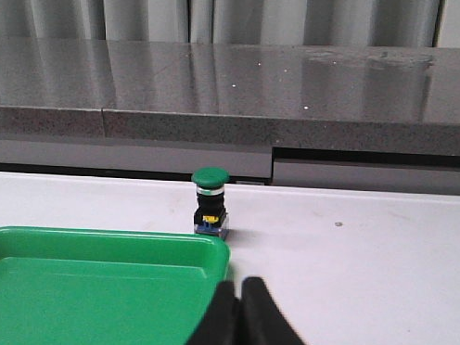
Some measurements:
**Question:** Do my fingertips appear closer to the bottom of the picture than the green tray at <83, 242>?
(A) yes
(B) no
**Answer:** A

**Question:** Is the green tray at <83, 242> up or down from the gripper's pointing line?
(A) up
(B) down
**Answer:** B

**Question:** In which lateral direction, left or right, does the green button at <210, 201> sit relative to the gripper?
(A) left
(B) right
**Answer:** A

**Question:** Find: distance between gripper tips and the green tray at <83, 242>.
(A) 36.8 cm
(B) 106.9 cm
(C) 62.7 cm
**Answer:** A

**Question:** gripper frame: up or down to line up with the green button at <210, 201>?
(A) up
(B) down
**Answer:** B

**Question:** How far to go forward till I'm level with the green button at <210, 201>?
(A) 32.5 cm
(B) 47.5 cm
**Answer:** A

